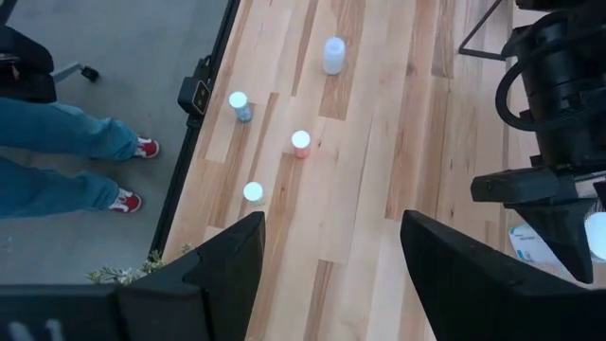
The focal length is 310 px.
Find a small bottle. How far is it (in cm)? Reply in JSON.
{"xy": [335, 44], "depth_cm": 47.9}
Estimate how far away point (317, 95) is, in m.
0.52
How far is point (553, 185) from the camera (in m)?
0.21
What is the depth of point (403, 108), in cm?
51.8
